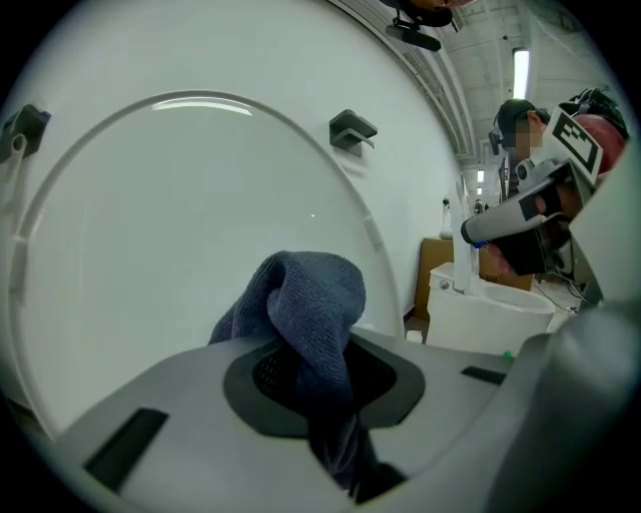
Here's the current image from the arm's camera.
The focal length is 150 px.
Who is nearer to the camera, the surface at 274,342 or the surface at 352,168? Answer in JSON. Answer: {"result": "surface at 274,342"}
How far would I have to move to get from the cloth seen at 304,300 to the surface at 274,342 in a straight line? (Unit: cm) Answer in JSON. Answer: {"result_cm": 3}
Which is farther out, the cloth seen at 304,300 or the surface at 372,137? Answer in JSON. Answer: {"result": "surface at 372,137"}
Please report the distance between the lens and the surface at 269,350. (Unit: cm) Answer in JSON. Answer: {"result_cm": 6}
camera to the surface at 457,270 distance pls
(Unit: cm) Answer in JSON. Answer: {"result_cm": 54}
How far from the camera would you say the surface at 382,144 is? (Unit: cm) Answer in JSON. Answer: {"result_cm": 63}
